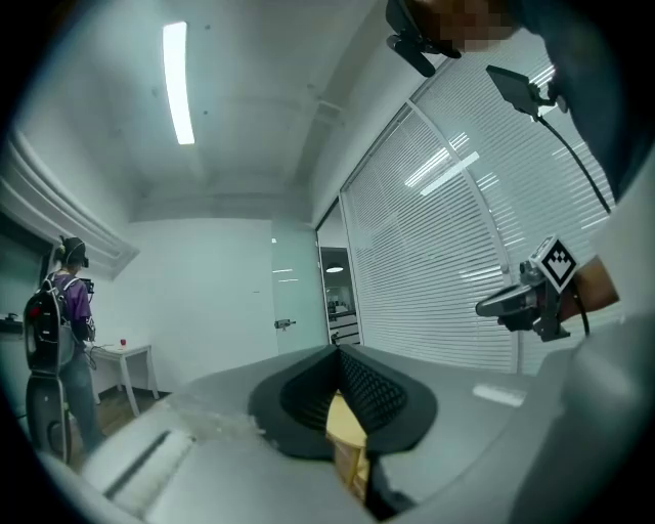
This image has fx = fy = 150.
> What's the depth of the spot at pixel (306, 122) in this frame?
5.2 ft.
> Depth check: is the spot at pixel (350, 246) in front of the spot at pixel (264, 193) from the camera's point of view? Yes or no?
Yes.
> Which is the more faraway one, the spot at pixel (192, 315) or the spot at pixel (396, 225)?
The spot at pixel (192, 315).
> Can you see whether the spot at pixel (418, 155) or the spot at pixel (352, 261) is farther from the camera?
The spot at pixel (352, 261).
> What's the as-the-crow-flies distance from the spot at pixel (264, 193) to the spot at pixel (396, 225)?
7.6 ft.
> What is the Euclidean distance between the spot at pixel (192, 315) and the spot at pixel (350, 246)?
7.0 ft.
